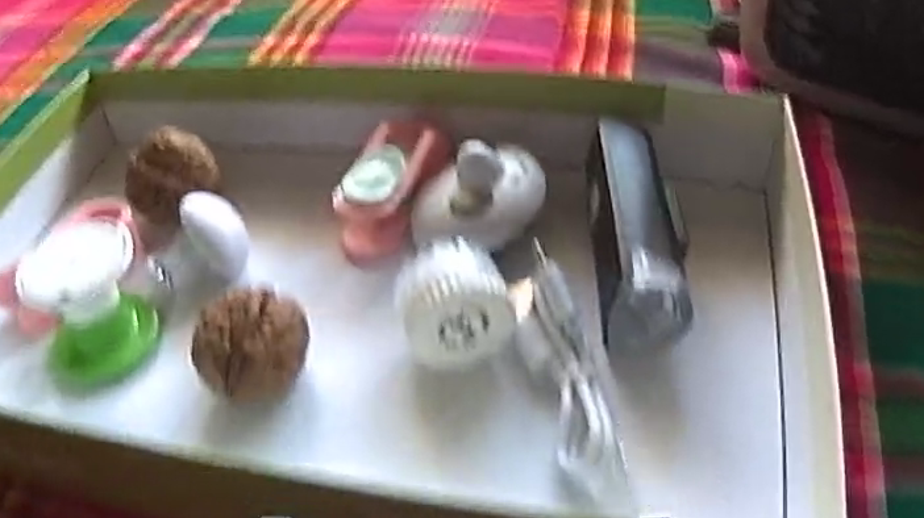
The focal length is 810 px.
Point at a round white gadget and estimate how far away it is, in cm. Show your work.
Position in the image: (452, 292)
Edge pixels: (434, 245), (475, 366)
Size in the image = √((475 − 434)² + (366 − 245)²) = 128 px
Physical size ≈ 3.2 cm
Depth = focal length × physical size ÷ size in the image = 810 × 3.2 ÷ 128 = 20.2 cm
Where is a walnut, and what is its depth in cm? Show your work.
Position in the image: (254, 334)
Edge pixels: (191, 344), (307, 344)
Size in the image = 307 − 191 = 116 px
Physical size ≈ 2.8 cm
Depth = focal length × physical size ÷ size in the image = 810 × 2.8 ÷ 116 = 19.6 cm
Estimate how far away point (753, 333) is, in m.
0.203
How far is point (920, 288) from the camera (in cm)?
21.4
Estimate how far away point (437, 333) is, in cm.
19.2
